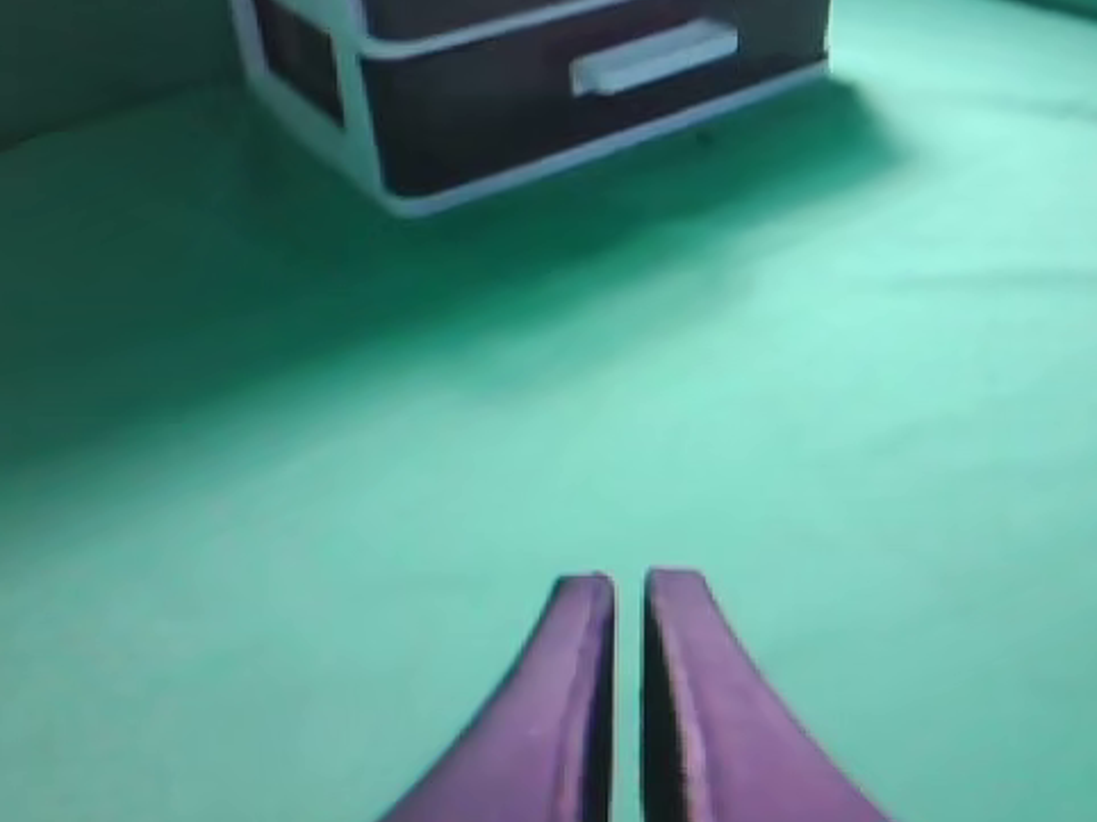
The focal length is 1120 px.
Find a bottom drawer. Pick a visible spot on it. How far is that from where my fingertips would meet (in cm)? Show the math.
Where the fingertips would meet: at (635, 658), depth ≈ 12.0 cm
Bottom drawer: at (465, 114), depth ≈ 62.0 cm
Forward = object depth - fingertip depth = 62.0 - 12.0 = 50.0 cm
Right of the fingertips ≈ -8.5 cm
Down from the fingertips ≈ -16.9 cm
Total distance = √(forward² + right² + down²) = √(50.0² + (-8.5)² + (-16.9)²) = 53.5 cm
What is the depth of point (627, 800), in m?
0.108
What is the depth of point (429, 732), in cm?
36.0
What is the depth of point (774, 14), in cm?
71.4
